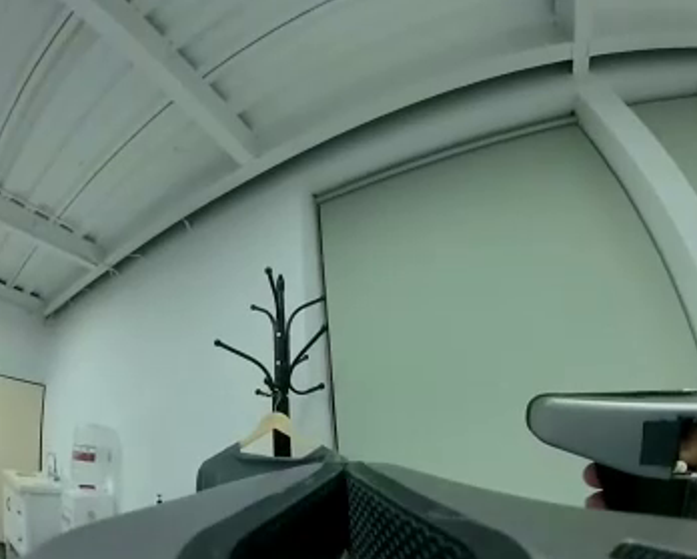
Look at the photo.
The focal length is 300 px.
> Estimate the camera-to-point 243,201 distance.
1.94 m.
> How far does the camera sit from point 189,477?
1.26 m.
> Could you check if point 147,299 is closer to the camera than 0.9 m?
No.
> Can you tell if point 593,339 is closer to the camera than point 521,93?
Yes.
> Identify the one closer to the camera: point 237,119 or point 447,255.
Point 447,255.
